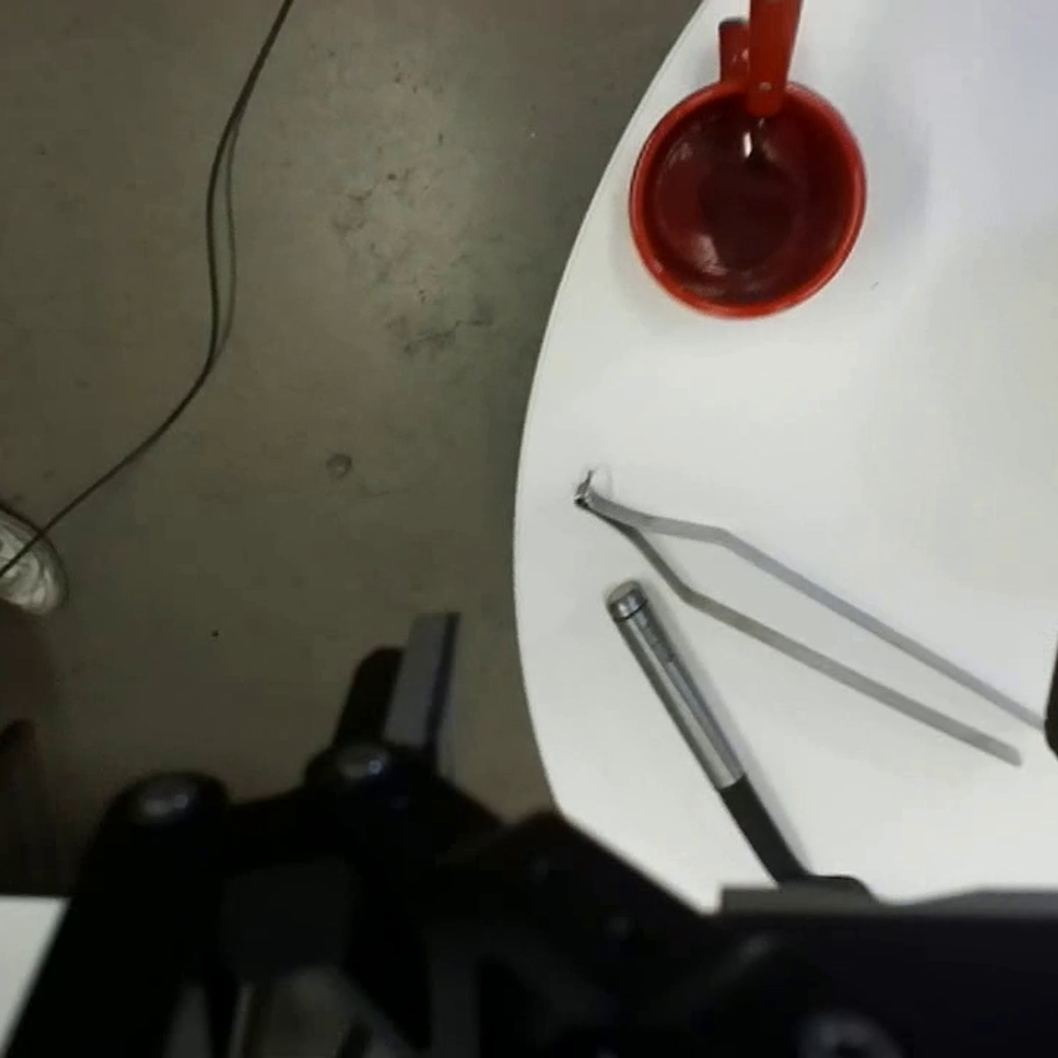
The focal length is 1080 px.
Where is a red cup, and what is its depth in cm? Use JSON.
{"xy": [742, 247], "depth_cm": 47.2}
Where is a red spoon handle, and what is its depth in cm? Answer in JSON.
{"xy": [761, 85], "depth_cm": 39.3}
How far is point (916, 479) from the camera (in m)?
0.534
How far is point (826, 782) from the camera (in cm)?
59.5
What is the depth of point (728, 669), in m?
0.574
